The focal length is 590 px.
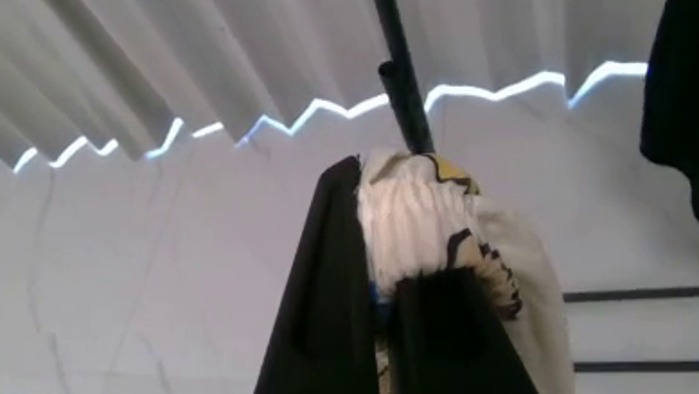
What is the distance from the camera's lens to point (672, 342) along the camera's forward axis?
1104mm

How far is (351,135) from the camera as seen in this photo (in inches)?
64.51

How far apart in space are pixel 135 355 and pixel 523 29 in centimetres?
128.0

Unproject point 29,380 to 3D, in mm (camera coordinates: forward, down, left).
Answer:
(1498, 491, 854)

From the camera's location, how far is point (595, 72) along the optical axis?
4.956 ft

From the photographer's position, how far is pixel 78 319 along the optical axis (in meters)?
1.565

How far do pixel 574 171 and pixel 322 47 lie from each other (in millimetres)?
717

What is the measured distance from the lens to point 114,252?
1663 mm

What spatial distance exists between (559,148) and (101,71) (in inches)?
49.21

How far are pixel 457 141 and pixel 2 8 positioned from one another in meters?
1.257

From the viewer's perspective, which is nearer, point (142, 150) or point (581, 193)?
point (581, 193)

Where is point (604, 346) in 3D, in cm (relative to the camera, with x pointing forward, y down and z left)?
(113.3, 28.5, -48.5)

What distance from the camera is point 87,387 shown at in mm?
1435

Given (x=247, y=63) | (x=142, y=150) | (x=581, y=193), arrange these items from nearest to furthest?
(x=581, y=193) < (x=247, y=63) < (x=142, y=150)

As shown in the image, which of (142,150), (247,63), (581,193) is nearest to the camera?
(581,193)

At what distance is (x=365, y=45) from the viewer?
5.129 ft

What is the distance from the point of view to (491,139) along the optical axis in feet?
4.900

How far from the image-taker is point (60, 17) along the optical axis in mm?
1476

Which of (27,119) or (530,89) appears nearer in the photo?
(530,89)

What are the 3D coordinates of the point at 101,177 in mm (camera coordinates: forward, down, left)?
(1859, -64, 813)

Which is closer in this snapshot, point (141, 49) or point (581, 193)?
point (581, 193)

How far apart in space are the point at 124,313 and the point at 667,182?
4.451ft

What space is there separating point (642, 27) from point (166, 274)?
137.1 centimetres
